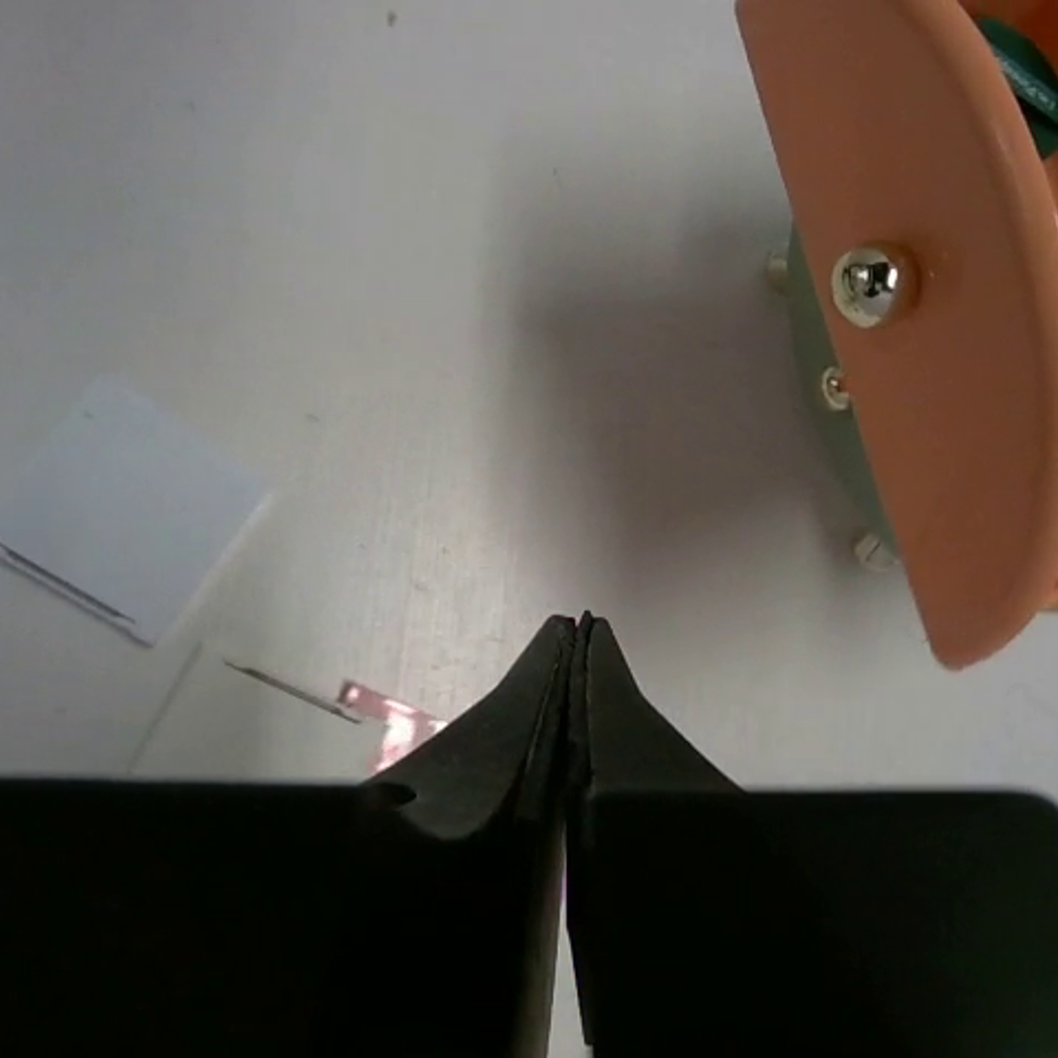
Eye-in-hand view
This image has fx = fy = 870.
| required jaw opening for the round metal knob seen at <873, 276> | 21 mm |
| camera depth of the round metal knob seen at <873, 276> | 217 mm |
